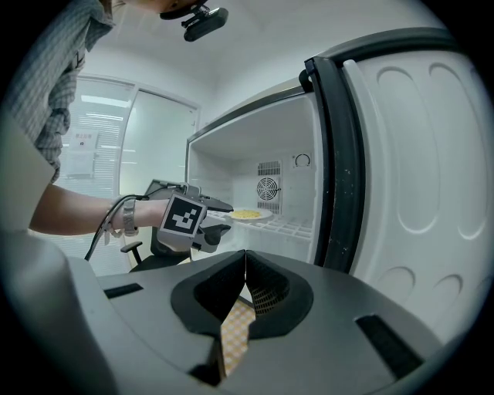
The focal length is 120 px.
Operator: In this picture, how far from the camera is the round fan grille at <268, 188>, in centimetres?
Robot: 40.3 cm
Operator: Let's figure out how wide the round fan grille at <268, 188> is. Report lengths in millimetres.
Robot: 79 mm
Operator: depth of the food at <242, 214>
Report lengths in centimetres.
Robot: 32.8 cm
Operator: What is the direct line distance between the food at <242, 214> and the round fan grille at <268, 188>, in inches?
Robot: 5.5 in
